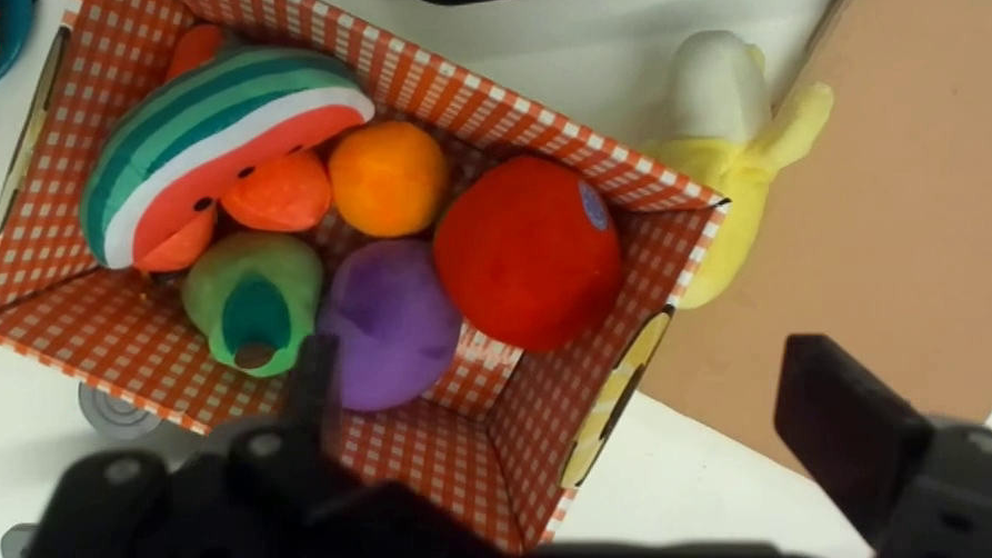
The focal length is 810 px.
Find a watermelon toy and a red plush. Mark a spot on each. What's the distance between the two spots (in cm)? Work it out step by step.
Watermelon toy: pixel (249, 109), depth ≈ 31.1 cm
Red plush: pixel (525, 237), depth ≈ 32.6 cm
Difference across the image ≈ 11.8 cm
Depth difference = 32.6 − 31.1 = 1.5 cm
Distance = √(difference across the image² + depth difference²) = √(11.8² + 1.5²) = 11.9 cm
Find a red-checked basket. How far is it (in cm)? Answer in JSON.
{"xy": [477, 442], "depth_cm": 41.1}
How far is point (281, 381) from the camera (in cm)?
38.4
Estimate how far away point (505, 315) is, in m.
0.334
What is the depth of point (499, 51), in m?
0.401
